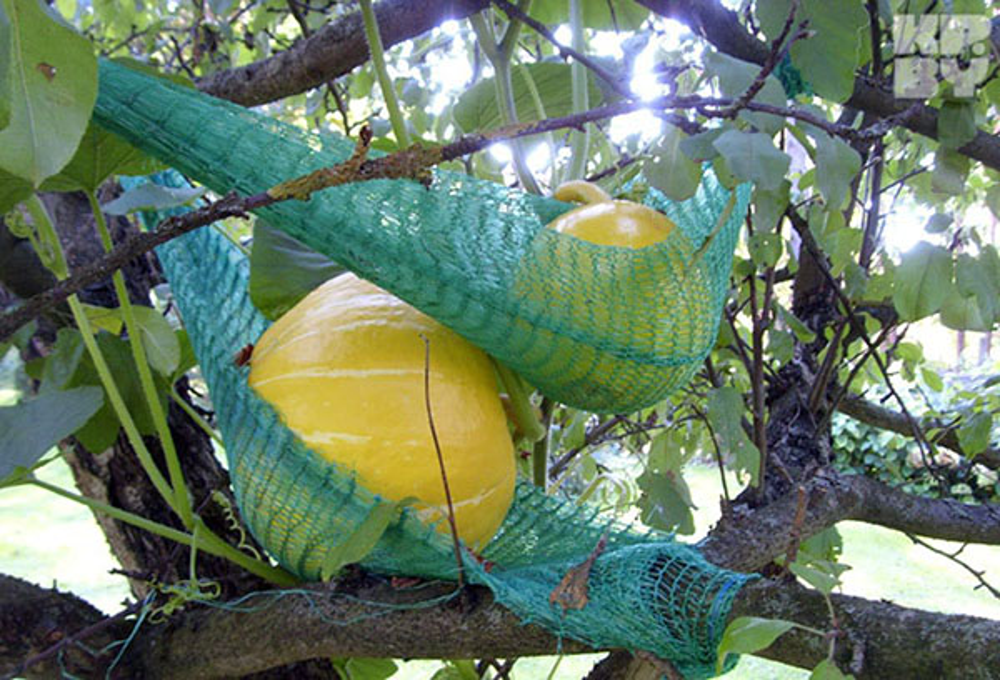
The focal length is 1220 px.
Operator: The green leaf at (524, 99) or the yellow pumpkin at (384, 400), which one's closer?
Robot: yellow pumpkin
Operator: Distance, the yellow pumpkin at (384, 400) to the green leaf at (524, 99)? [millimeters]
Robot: 469
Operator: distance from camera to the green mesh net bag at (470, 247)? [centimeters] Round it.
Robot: 91
